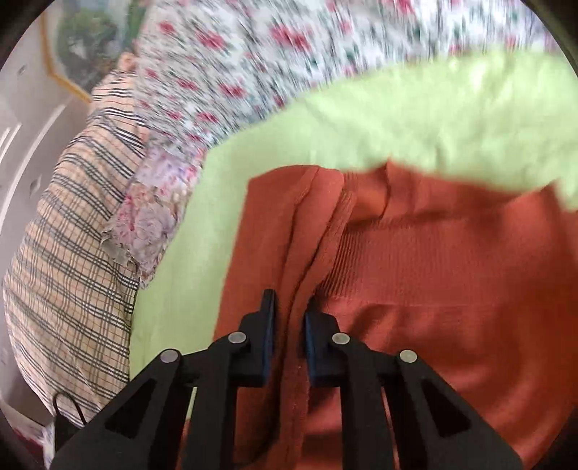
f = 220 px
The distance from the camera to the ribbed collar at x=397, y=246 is 13.3 cm.
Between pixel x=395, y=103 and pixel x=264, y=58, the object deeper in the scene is pixel x=264, y=58.
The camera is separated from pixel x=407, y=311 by 11.3 cm.
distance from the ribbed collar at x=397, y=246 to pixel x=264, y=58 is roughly 32.0 cm
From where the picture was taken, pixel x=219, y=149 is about 48.6 cm away.
